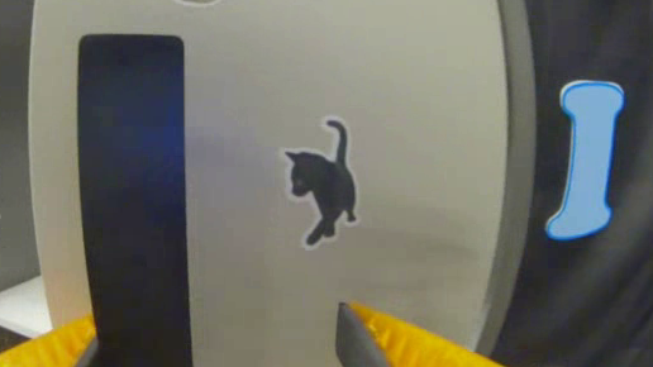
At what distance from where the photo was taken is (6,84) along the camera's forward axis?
33.7cm

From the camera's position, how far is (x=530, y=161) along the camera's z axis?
0.217 metres

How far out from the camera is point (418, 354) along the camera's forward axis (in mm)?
118

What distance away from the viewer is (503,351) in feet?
1.958

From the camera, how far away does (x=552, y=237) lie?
56.2 centimetres

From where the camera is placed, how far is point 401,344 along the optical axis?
0.409 feet

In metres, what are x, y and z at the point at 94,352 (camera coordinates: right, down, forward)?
(-0.068, 0.063, 0.101)

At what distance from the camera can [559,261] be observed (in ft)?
1.857

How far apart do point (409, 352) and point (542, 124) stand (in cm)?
53.9

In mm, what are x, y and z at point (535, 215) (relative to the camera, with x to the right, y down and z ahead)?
(326, 62, 559)

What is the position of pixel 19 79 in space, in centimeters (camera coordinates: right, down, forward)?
(-35.5, -13.6, 35.8)

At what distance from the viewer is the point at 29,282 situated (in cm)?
38.0

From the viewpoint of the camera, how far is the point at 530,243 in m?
0.567
